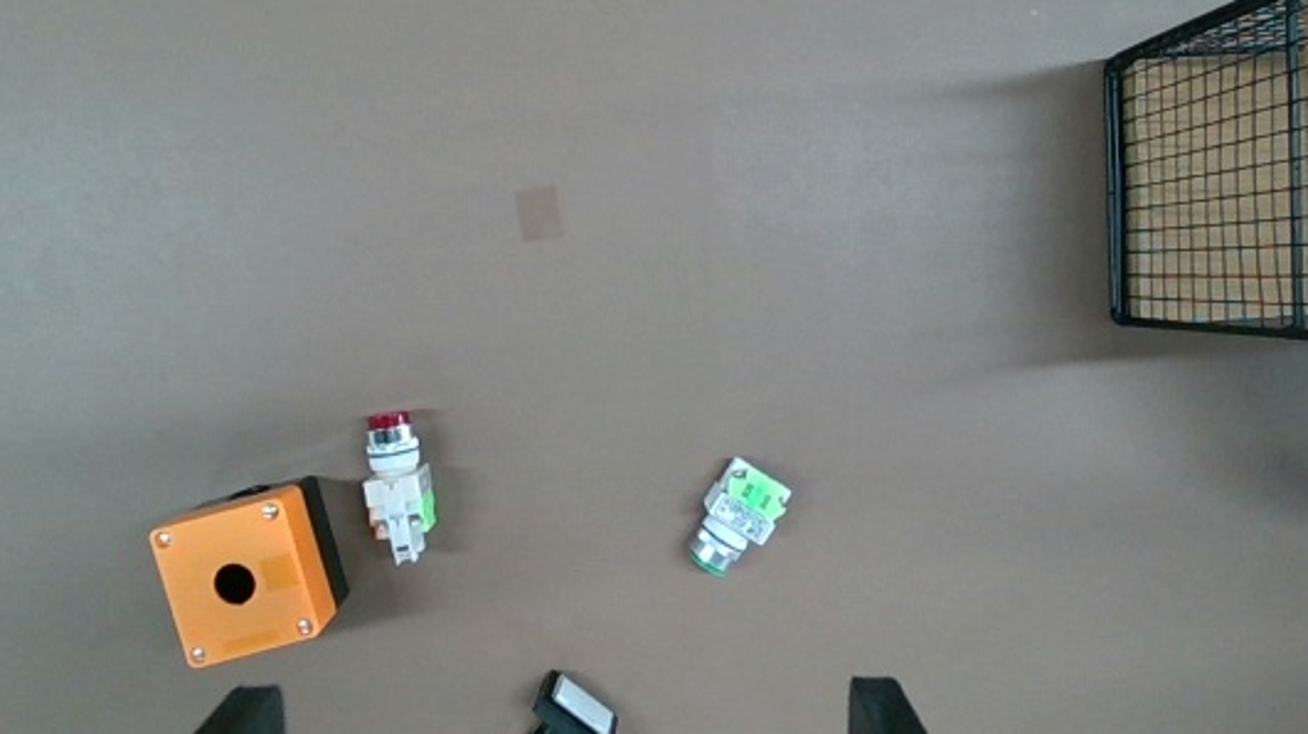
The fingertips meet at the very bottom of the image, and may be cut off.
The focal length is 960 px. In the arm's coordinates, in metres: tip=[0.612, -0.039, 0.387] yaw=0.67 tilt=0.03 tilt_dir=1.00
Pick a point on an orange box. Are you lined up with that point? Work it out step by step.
Orange box: at (250, 565)
Going straight down, the gripper lands at: (597, 397)
Offset right in the image ≈ -0.182 m
Offset up in the image ≈ -0.077 m
Image right, in the arm's axes = (cos(yaw), sin(yaw)) = (cos(0.67), sin(0.67)) = (0.784, 0.621)
Image up, in the arm's axes = (-sin(yaw), cos(yaw)) = (-0.621, 0.784)
Move = offset right × image right + offset up × image up = -0.182 × (0.784, 0.621) + (-0.077) × (-0.621, 0.784) = (-0.095, -0.173) m
Target = tip + move = (0.612, -0.039) + (-0.095, -0.173) = (0.517, -0.212) m
Distance to move = √((-0.095)² + (-0.173)²) = 0.197 m
Lined up (within 0.02 m)? 0.197 ≥ 0.02, so no
